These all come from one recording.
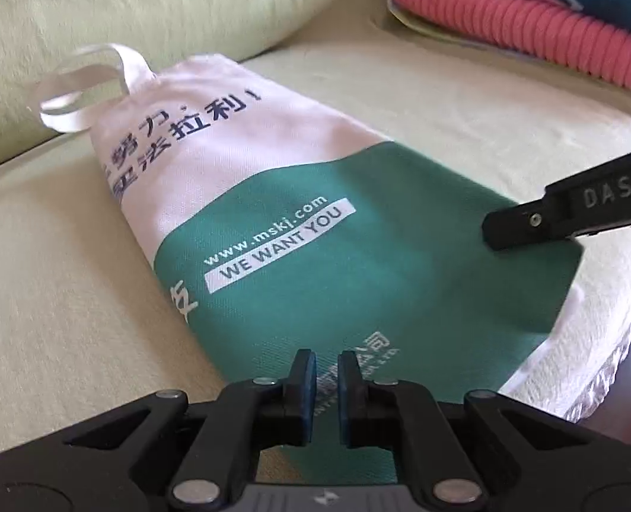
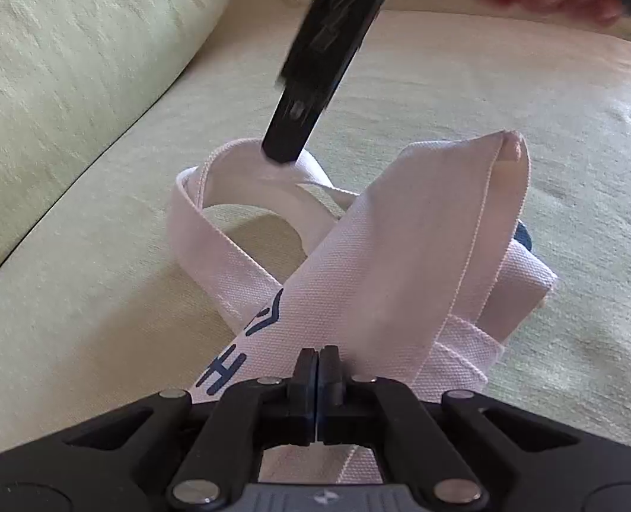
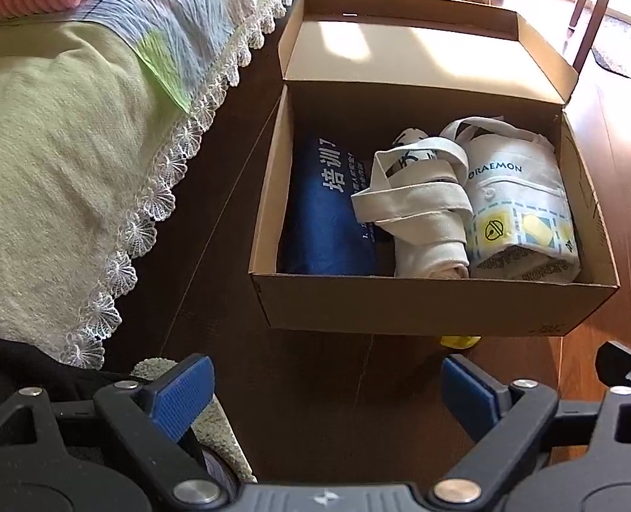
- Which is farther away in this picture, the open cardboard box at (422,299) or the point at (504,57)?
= point at (504,57)
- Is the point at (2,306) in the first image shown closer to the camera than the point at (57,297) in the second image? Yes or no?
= Yes
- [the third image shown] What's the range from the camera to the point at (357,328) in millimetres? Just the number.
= 379
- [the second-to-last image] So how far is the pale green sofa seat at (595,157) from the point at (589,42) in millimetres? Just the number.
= 212
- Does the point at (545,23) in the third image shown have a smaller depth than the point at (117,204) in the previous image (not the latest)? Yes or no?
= No
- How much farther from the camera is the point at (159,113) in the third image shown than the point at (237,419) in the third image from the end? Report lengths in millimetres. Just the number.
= 364
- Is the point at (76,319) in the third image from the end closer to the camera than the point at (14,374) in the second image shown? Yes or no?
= Yes
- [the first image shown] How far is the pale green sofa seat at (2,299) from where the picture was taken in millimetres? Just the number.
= 243
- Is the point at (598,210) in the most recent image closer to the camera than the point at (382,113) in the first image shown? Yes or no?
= Yes
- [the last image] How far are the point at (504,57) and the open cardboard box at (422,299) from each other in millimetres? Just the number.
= 337
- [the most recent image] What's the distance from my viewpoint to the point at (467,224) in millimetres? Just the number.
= 372
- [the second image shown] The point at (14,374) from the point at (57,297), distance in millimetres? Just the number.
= 74
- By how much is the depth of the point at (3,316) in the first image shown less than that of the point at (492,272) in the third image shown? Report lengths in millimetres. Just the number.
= 149
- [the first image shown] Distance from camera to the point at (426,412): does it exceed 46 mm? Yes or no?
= Yes
